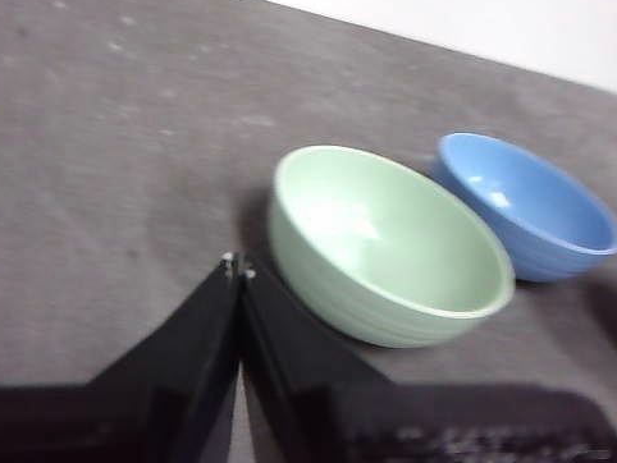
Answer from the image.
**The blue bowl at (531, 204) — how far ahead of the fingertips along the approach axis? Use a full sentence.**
The forward distance from the fingertips along the gripper's axis to the blue bowl at (531, 204) is 0.318 m.

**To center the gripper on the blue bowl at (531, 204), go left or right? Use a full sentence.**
The blue bowl at (531, 204) is positioned to the gripper's right.

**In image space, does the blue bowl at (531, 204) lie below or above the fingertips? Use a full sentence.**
The blue bowl at (531, 204) appears above the fingertips in the photo.

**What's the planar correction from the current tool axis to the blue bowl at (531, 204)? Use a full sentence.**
To center the blue bowl at (531, 204) on the tool axis, the gripper moves 0.239 m right and 0.131 m down.

